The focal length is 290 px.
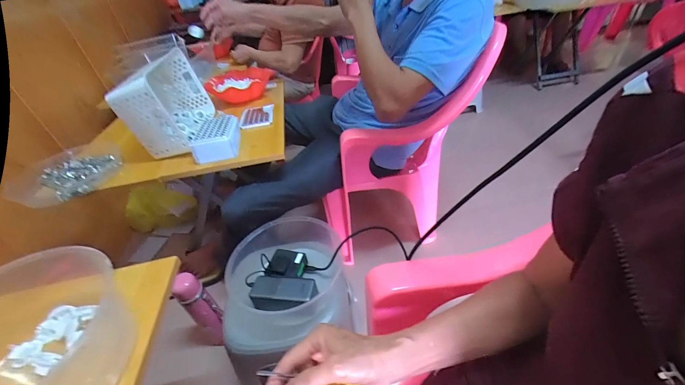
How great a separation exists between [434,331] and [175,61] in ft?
3.119

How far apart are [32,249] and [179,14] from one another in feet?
5.140

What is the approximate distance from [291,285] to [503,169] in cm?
45.2

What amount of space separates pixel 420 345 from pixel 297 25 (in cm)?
105.9

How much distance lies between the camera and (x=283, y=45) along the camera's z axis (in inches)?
47.51

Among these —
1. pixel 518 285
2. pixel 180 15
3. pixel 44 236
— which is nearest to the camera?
pixel 518 285

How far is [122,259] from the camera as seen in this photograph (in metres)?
1.387

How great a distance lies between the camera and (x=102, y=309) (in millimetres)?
396

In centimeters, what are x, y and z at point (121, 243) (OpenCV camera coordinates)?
(-104.4, 24.0, 135.7)

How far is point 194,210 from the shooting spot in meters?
1.199

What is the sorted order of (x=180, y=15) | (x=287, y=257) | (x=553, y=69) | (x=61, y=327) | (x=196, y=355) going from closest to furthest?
(x=61, y=327) → (x=287, y=257) → (x=196, y=355) → (x=180, y=15) → (x=553, y=69)

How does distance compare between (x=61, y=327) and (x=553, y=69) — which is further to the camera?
(x=553, y=69)

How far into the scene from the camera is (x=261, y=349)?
55.4 cm

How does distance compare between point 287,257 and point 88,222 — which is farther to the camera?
point 88,222

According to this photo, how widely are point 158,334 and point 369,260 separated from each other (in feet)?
2.232

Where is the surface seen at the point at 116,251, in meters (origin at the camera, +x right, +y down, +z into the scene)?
(-1.064, 0.280, 1.357)

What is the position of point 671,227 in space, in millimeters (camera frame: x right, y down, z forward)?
(189, 20, 166)

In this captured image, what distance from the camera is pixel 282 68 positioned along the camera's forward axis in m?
1.266

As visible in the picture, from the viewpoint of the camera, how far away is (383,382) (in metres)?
0.278

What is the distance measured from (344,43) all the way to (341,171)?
1439 mm

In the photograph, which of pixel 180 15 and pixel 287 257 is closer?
pixel 287 257

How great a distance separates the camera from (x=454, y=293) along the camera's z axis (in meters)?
0.410

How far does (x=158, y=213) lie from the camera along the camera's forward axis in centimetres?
116.7
